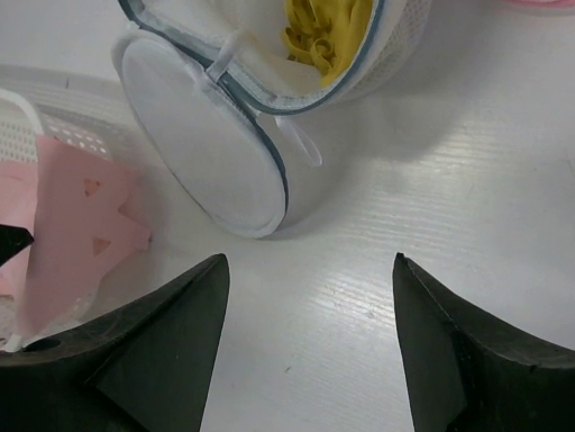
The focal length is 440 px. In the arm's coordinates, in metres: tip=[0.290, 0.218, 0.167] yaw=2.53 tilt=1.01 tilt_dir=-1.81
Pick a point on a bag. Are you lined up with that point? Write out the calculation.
Bag: at (209, 140)
Spot straight below the gripper: (437, 248)
Offset right in the image ~ -0.128 m
Offset up in the image ~ 0.069 m
Image right, in the arm's axes = (cos(yaw), sin(yaw)) = (cos(2.53), sin(2.53)) = (-0.819, 0.574)
Image up, in the arm's axes = (-sin(yaw), cos(yaw)) = (-0.574, -0.819)
Move = offset right * image right + offset up * image up = -0.128 * (-0.819, 0.574) + 0.069 * (-0.574, -0.819) = (0.065, -0.130) m
New position = tip + move = (0.290, 0.218) + (0.065, -0.130) = (0.355, 0.088) m
Distance to move = sqrt(0.065**2 + (-0.130)**2) = 0.145 m
Lined up (within 0.02 m)? 0.145 >= 0.02, so no
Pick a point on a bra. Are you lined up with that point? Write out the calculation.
Bra: at (326, 0)
Spot straight below the gripper: (437, 248)
Offset right in the image ~ -0.064 m
Offset up in the image ~ 0.163 m
Image right, in the arm's axes = (cos(yaw), sin(yaw)) = (cos(2.53), sin(2.53)) = (-0.819, 0.574)
Image up, in the arm's axes = (-sin(yaw), cos(yaw)) = (-0.574, -0.819)
Move = offset right * image right + offset up * image up = -0.064 * (-0.819, 0.574) + 0.163 * (-0.574, -0.819) = (-0.041, -0.170) m
New position = tip + move = (0.290, 0.218) + (-0.041, -0.170) = (0.249, 0.048) m
Distance to move = sqrt((-0.041)**2 + (-0.170)**2) = 0.175 m
Lined up (within 0.02 m)? 0.175 >= 0.02, so no
